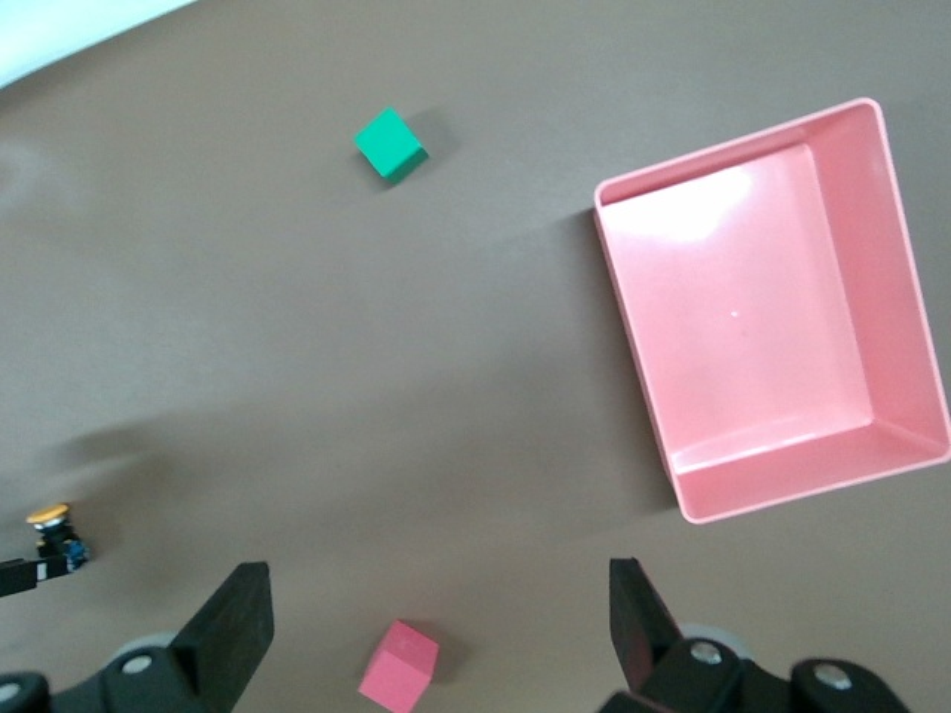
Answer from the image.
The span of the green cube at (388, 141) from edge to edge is 0.06 meters.
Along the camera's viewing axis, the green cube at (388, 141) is 0.55 meters out.
